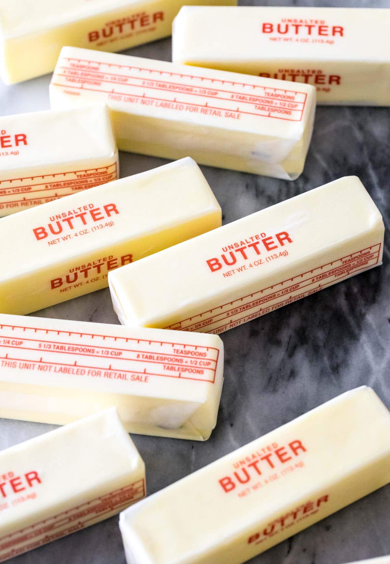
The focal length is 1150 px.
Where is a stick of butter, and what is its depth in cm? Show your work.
Position in the image: (255, 262)
Edges: (118, 312), (379, 217)
Size in pixels = √((379 - 118)² + (312 - 217)²) = 278 px
True size ≈ 11.6 cm
Depth = focal length · true size / size in pixels = 1150 · 11.6 / 278 = 48.0 cm
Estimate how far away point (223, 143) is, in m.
0.517
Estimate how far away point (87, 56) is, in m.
0.524
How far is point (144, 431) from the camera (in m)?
0.473
